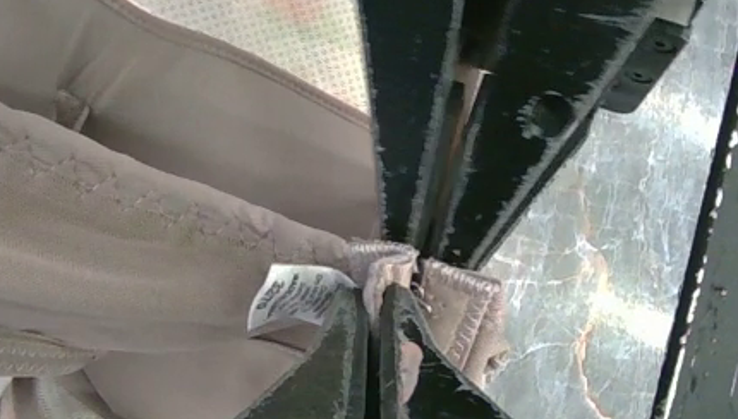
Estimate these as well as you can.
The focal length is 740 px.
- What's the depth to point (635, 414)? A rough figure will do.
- 336 mm
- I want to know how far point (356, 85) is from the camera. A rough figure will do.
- 290 mm
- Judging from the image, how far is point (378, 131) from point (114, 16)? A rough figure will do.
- 121 mm
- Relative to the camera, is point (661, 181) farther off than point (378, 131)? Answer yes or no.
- yes
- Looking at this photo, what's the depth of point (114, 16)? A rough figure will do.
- 222 mm
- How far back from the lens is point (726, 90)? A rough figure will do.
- 375 mm
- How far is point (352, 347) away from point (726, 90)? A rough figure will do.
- 335 mm
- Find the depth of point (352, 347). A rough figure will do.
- 109 mm
